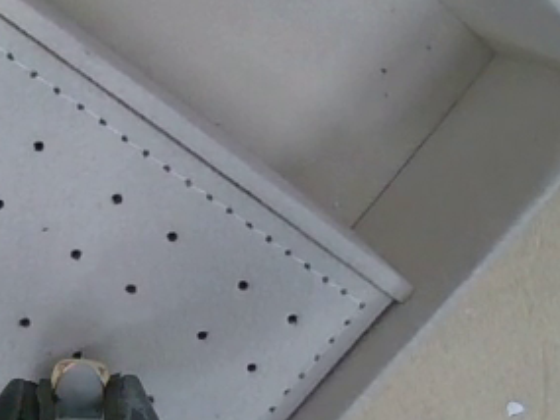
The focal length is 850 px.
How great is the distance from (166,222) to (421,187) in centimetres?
5.9

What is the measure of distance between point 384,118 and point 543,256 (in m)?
0.098

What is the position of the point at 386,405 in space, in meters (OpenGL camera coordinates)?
(0.031, -0.060, -0.264)

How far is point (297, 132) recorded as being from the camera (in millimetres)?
181

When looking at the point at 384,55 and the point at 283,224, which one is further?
the point at 384,55

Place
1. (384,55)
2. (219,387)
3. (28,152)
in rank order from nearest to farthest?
(28,152), (219,387), (384,55)

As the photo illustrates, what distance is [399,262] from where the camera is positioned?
0.555ft

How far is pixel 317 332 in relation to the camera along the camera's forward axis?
161mm

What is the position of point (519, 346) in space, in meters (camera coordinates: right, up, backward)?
(0.070, -0.042, -0.270)

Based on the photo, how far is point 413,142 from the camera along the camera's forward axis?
19.0cm

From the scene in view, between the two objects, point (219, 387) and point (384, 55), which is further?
point (384, 55)

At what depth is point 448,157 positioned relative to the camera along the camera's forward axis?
0.178m

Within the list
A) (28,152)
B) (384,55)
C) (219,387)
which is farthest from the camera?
(384,55)

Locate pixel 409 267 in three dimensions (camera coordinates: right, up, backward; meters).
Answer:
(0.023, -0.011, -0.166)

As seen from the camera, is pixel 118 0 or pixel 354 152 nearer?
pixel 118 0

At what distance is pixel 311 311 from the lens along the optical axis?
6.25 inches

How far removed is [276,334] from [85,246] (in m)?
0.040

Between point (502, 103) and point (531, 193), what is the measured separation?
30 mm

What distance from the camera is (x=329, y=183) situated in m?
0.187

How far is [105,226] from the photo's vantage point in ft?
0.471

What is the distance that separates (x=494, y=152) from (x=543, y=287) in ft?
0.359

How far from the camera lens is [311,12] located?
17.4 centimetres

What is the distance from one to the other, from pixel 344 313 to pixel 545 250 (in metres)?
0.119
